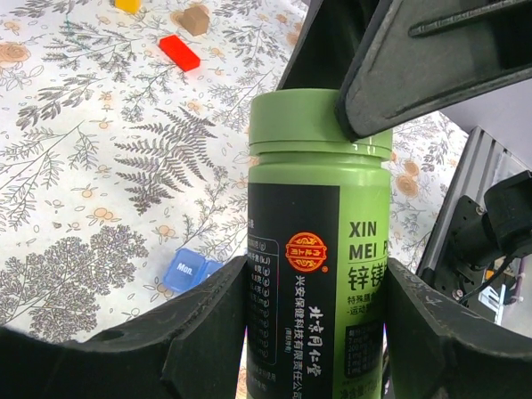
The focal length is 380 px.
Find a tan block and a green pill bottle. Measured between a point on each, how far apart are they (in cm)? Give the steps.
Tan block: pixel (194, 21), depth ~ 54.8 cm
Green pill bottle: pixel (317, 178), depth ~ 11.2 cm
Difference in the image plane ~ 32.6 cm
Depth difference = 54.8 - 11.2 = 43.6 cm
Total distance = sqrt(difference in the image plane**2 + depth difference**2) = sqrt(32.6**2 + 43.6**2) = 54.4 cm
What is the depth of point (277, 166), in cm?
11.6
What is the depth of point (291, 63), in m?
0.156
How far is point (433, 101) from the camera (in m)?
0.116
